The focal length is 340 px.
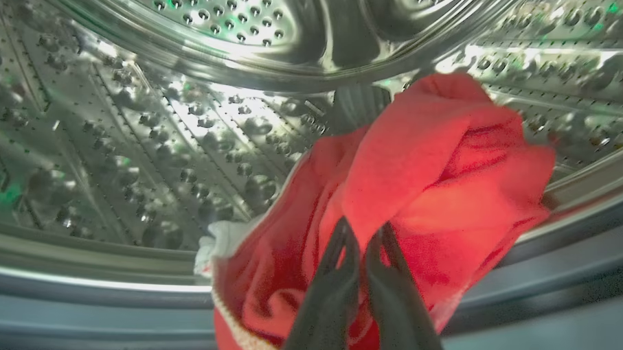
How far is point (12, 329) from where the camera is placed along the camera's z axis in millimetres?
155

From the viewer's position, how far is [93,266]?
182 millimetres

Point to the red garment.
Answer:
(445,162)

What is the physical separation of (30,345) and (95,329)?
0.078ft

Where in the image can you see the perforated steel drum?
[129,136]

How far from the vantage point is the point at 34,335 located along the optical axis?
0.157 m

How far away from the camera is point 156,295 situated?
176 millimetres

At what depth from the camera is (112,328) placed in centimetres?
16.6

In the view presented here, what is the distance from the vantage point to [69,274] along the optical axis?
0.174 m

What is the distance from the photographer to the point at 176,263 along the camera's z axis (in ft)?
0.640

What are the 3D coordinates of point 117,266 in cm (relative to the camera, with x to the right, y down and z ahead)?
(-9.8, 4.7, 18.6)

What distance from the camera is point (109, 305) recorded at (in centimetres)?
17.2

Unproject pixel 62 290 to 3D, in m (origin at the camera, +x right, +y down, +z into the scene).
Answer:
(-0.114, 0.053, 0.168)
